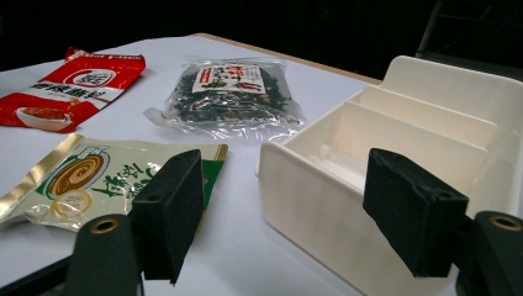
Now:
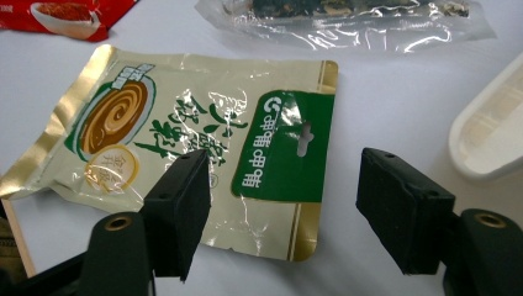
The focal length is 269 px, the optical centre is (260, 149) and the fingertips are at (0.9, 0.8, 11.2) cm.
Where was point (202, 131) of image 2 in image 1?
[140, 182]
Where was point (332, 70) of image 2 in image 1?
[224, 149]
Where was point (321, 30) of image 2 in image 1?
[220, 128]
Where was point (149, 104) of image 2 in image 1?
[104, 167]
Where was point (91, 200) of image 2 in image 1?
[52, 224]
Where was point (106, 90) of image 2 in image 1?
[72, 160]
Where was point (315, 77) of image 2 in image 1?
[214, 152]
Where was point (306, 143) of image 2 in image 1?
[203, 184]
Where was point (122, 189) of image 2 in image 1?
[77, 216]
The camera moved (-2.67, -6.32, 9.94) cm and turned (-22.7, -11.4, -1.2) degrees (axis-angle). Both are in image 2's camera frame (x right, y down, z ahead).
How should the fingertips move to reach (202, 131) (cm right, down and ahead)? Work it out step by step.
In image 1: (140, 182)
Lens distortion: small
Without the rotation = (140, 182) rotated by (22.7, 11.4, 1.2) degrees = (198, 72)
Shift in y = 72 - 131 = -59 px
Pixels from centre = 72 - 149 = -77 px
Depth = (focal length * move down - pixels from centre * move ahead) / shift = (269 * (-6.32) - (-77) * 9.94) / (-59) = (-1700.08 - (-765.38)) / (-59) = -934.7 / (-59) = 15.8 cm
Right of the camera = (x - centre x) * depth / focal length = (202 - 260) * 15.8 / 269 = -3.4 cm
Down from the camera = (y - centre y) * depth / focal length = (131 - 149) * 15.8 / 269 = -1.1 cm
Offset = (right, down, depth) - fingertips = (-3.4, -1.1, 15.8) - (0.9, 0.8, 11.2) = (-4.3, -1.9, 4.6) cm
Would the fingertips close on that exact spot? no
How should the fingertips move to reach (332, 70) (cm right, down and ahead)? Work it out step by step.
In image 1: (224, 149)
Lens distortion: small
Without the rotation = (224, 149) rotated by (22.7, 11.4, 1.2) degrees = (279, 36)
Shift in x = 279 - 332 = -53 px
Pixels from centre = 279 - 260 = 19 px
Depth = (focal length * move right - pixels from centre * move ahead) / shift = (269 * (-2.67) - 19 * 9.94) / (-53) = (-718.23 - 188.86) / (-53) = -907.09 / (-53) = 17.1 cm
Right of the camera = (x - centre x) * depth / focal length = (332 - 260) * 17.1 / 269 = 4.6 cm
Down from the camera = (y - centre y) * depth / focal length = (70 - 149) * 17.1 / 269 = -5.0 cm
Offset = (right, down, depth) - fingertips = (4.6, -5.0, 17.1) - (0.9, 0.8, 11.2) = (3.7, -5.8, 5.9) cm
Would the fingertips close on that exact spot? no
